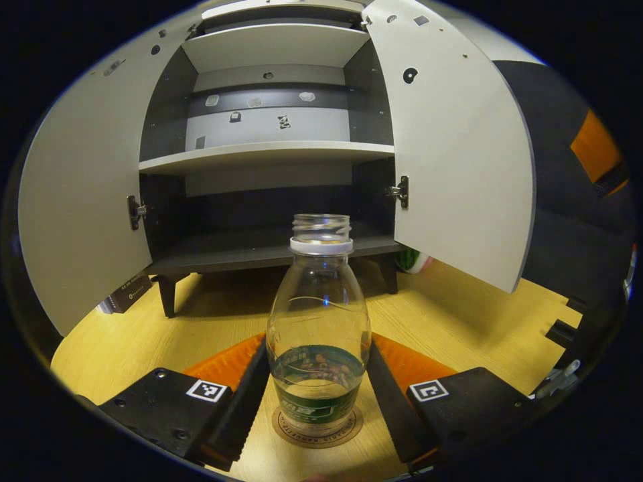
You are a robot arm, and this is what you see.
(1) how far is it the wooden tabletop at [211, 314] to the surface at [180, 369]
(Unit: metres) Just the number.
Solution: 0.158
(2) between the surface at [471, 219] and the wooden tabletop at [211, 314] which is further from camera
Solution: wooden tabletop at [211, 314]
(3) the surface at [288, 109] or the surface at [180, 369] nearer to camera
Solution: surface at [180, 369]
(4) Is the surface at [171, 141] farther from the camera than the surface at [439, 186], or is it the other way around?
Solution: surface at [171, 141]
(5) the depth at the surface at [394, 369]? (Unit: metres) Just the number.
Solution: 0.091
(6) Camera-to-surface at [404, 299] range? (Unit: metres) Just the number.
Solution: 0.407
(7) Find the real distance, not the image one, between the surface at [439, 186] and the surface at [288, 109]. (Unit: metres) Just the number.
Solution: 0.508
